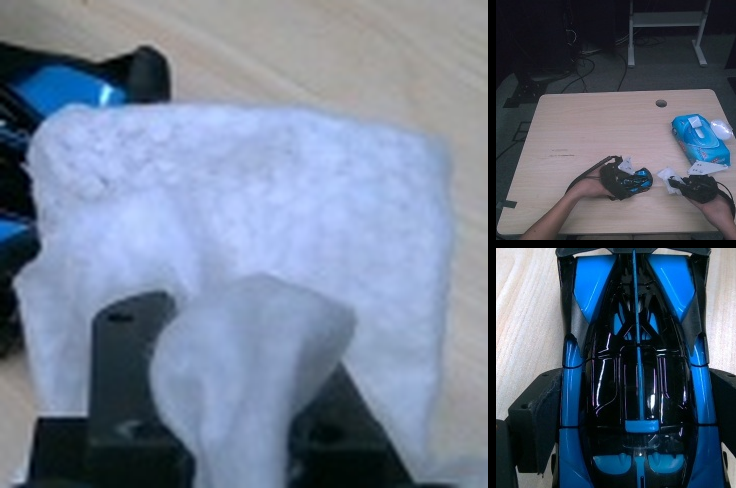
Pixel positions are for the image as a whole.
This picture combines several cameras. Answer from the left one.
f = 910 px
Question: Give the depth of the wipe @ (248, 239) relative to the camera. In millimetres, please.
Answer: roughly 110 mm

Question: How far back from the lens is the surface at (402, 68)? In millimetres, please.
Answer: roughly 233 mm

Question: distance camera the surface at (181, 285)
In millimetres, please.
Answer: roughly 104 mm

